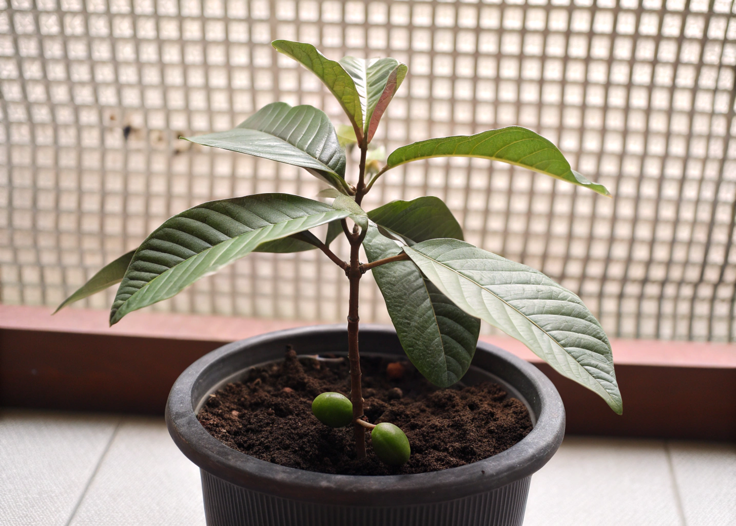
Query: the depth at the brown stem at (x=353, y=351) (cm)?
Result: Around 42.0 centimeters
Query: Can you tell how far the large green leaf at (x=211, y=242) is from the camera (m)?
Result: Around 0.354 meters
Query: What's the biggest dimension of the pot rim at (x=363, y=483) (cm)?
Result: Around 20.1 centimeters
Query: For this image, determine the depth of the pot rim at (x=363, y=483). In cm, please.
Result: Around 36.0 centimeters
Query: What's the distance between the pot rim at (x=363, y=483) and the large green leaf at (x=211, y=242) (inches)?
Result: Around 5.5 inches
